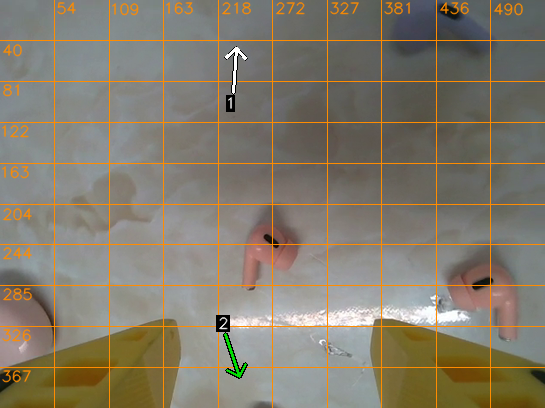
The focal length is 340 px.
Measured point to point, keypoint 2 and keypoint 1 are 15.1 cm apart.
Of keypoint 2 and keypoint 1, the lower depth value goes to keypoint 1.
